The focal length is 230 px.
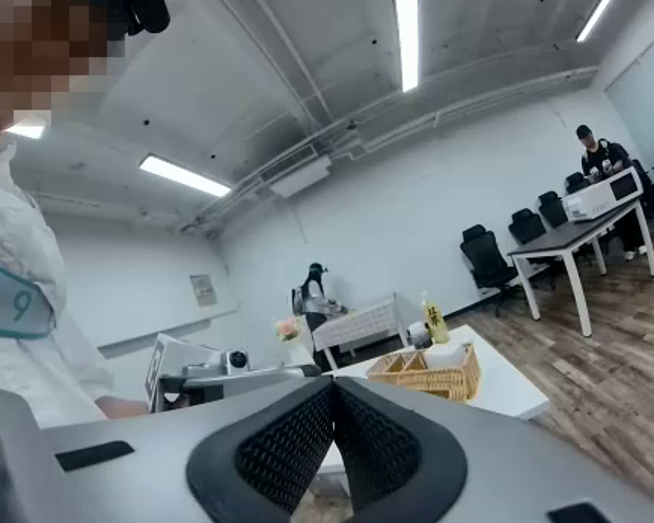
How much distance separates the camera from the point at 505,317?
6.986 feet

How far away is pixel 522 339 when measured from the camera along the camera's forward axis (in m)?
1.55

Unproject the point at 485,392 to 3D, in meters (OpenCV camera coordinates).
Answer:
(0.366, 0.303, 0.417)

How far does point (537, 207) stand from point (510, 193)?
0.47m

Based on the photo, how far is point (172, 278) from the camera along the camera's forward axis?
2.92 metres

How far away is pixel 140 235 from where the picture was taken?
2.66 m

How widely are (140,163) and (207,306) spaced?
2.33 meters

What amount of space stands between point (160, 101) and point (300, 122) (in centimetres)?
165.2

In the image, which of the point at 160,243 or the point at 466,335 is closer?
the point at 466,335

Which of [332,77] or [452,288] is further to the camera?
[452,288]

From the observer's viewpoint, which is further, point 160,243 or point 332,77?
point 160,243

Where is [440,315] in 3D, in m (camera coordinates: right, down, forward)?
(0.419, 0.200, 0.773)

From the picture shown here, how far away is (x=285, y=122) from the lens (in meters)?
2.73

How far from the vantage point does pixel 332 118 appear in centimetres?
290.1

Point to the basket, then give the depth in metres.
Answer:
[427,376], 0.466 metres

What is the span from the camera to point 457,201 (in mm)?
2958

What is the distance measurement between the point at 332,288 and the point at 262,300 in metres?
1.26

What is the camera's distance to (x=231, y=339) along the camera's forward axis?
350.0 centimetres
